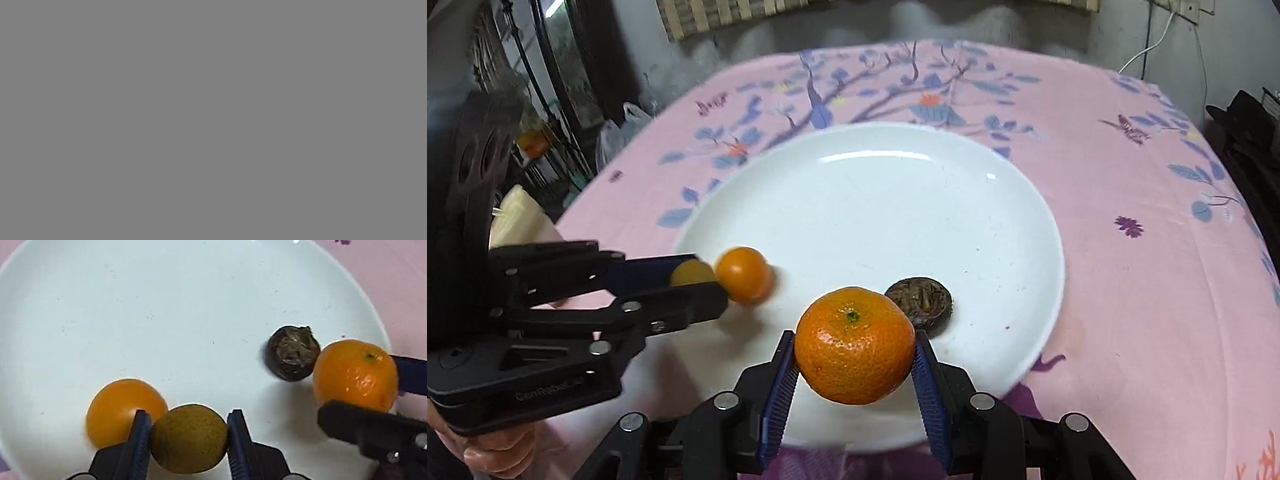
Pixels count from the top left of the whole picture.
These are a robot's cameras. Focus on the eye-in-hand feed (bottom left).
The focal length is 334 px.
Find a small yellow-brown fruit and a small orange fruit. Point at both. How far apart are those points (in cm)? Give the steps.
Small yellow-brown fruit: at (188, 439), depth ~ 10.9 cm
Small orange fruit: at (117, 408), depth ~ 13.9 cm
Difference across the image ~ 3.1 cm
Depth difference = 13.9 - 10.9 = 3.0 cm
Total distance = sqrt(difference across the image**2 + depth difference**2) = sqrt(3.1**2 + 3.0**2) = 4.3 cm
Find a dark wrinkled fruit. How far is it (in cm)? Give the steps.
Position in the image: (292, 353)
Opposite edges: (281, 380), (300, 326)
Apparent size = sqrt((300 - 281)**2 + (380 - 326)**2) = 57 px
Actual size ~ 3.5 cm
Depth = focal length * actual size / apparent size = 334 * 3.5 / 57 = 20.5 cm
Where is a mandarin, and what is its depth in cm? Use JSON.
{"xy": [354, 373], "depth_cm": 12.8}
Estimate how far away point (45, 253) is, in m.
0.21
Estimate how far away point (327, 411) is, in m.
0.13
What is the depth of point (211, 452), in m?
0.11
